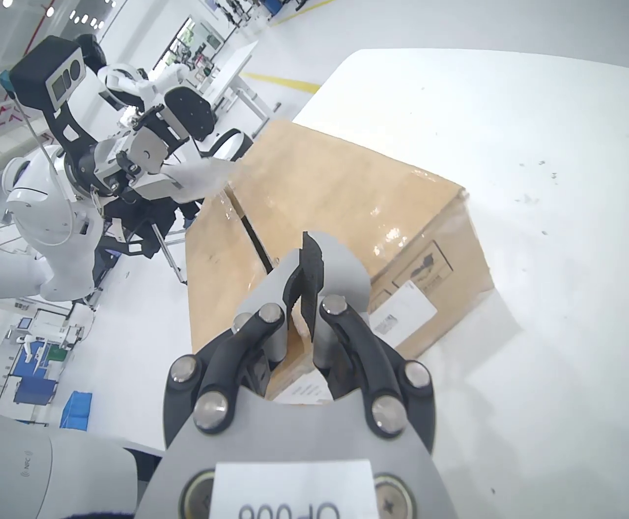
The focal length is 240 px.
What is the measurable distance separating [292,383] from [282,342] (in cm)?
6.7

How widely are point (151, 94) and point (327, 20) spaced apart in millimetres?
2456

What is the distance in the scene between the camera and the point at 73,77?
0.664 feet

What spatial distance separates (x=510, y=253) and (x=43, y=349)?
5.673m

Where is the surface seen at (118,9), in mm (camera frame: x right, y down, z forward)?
(-4326, -5736, 4846)

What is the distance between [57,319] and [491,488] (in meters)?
5.634

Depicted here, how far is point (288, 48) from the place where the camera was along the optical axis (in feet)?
10.628

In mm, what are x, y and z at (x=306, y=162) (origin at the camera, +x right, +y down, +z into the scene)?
(1, -85, 222)

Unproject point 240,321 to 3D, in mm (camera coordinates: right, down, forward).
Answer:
(-23, 25, 84)

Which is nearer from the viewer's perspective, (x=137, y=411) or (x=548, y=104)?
(x=548, y=104)

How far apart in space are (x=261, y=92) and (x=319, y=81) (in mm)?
1366

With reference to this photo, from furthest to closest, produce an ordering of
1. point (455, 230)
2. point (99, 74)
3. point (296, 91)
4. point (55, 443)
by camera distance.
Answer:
point (296, 91)
point (99, 74)
point (55, 443)
point (455, 230)

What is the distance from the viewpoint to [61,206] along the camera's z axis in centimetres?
27.7

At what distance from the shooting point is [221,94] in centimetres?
170.7

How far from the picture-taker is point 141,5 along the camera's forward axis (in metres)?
4.894

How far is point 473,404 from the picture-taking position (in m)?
0.192

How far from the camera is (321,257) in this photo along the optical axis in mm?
96

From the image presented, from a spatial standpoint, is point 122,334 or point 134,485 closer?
point 134,485

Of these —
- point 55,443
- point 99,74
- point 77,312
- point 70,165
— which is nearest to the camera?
point 70,165

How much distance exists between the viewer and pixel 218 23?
560.3 cm

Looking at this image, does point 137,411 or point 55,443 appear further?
point 137,411

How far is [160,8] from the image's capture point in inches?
199.29

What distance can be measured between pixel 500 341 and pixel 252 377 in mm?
228
